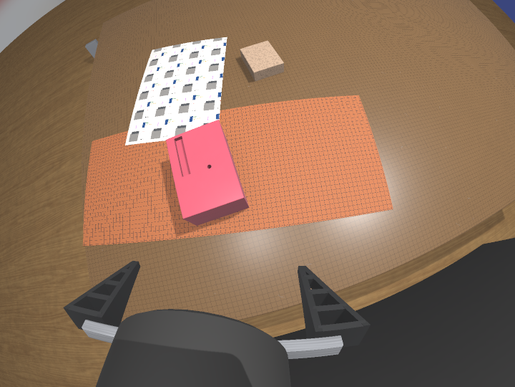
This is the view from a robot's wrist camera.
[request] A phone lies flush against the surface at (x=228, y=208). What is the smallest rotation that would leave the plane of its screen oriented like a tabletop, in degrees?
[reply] 90°
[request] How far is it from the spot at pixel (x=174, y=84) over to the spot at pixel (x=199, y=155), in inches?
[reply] 10 inches
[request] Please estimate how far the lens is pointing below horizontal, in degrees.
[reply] 73°
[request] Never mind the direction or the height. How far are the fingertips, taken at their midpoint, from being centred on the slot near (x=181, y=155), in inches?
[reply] 8 inches
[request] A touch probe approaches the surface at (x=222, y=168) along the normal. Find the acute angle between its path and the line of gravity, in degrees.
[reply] 0°
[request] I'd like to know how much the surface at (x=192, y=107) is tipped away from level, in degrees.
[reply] 0°
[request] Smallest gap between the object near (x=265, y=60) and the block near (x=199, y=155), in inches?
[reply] 6 inches
